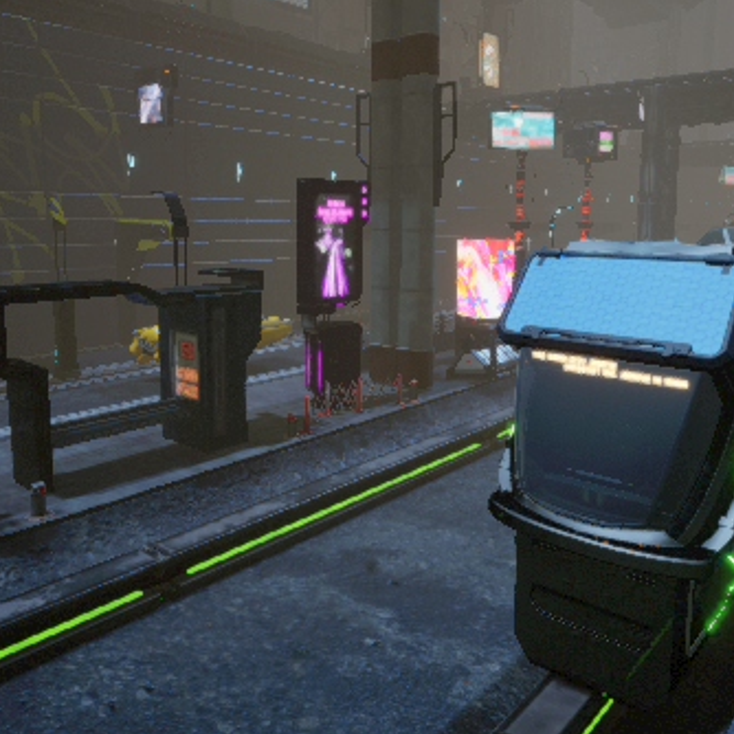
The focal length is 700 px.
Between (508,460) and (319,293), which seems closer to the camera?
(508,460)

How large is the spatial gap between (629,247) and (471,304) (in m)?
34.2

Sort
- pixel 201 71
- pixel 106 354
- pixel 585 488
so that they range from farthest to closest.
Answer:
1. pixel 201 71
2. pixel 106 354
3. pixel 585 488

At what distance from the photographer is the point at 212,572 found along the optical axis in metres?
12.4

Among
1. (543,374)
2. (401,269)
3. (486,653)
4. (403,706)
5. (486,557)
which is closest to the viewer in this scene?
(543,374)

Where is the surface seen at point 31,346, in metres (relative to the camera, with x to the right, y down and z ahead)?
(-12.29, -0.89, 26.23)

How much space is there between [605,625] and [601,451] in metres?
2.26

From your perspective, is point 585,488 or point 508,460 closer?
point 585,488

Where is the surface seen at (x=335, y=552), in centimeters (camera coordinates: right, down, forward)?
(-57, 339, 1346)

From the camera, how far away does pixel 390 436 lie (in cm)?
1843

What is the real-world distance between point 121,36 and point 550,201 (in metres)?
36.7

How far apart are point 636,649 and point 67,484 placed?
413 inches

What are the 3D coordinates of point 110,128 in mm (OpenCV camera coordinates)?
(-9880, -9327, 26786)

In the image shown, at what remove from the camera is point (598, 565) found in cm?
799

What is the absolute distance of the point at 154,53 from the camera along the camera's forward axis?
90.6 ft

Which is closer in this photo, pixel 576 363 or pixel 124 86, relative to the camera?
pixel 576 363

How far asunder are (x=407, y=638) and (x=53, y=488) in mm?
7109

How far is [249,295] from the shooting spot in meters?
15.7

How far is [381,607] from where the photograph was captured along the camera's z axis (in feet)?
38.1

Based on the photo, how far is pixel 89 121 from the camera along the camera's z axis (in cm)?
2613

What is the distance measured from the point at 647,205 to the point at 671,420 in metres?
30.8

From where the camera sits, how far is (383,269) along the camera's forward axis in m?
21.1

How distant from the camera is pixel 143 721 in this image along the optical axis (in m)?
9.15
